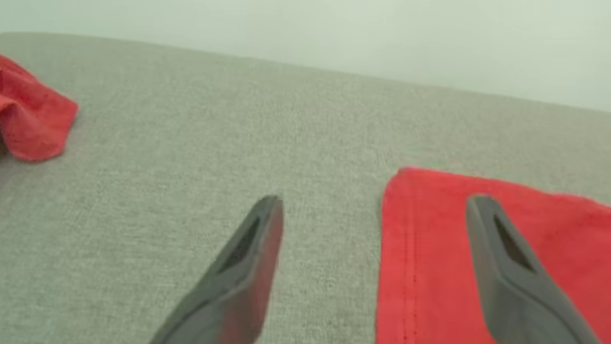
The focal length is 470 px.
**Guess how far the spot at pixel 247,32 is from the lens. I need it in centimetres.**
56.3 centimetres.

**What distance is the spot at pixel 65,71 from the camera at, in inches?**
14.1 inches.

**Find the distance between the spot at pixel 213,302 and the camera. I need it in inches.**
3.1 inches.

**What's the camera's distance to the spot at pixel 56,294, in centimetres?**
20.6 centimetres.

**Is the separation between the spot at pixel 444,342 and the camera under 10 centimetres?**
No.

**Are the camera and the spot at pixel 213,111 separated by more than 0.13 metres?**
Yes.

